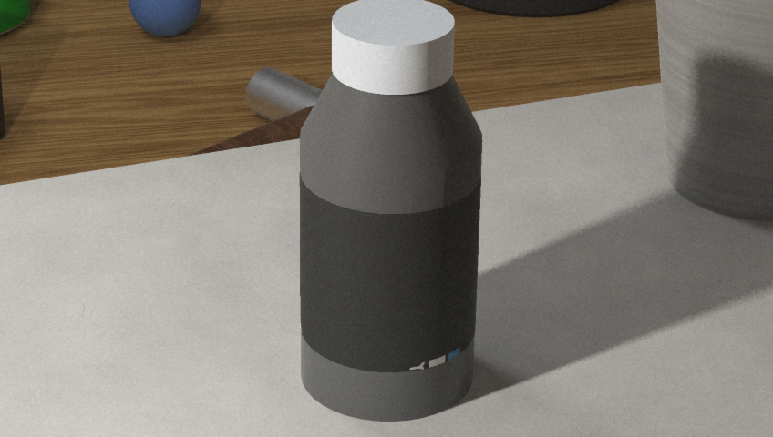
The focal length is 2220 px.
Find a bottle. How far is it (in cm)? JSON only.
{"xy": [389, 218], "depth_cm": 54.3}
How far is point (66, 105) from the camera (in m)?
1.246
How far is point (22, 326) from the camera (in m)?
0.610
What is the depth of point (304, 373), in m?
0.583
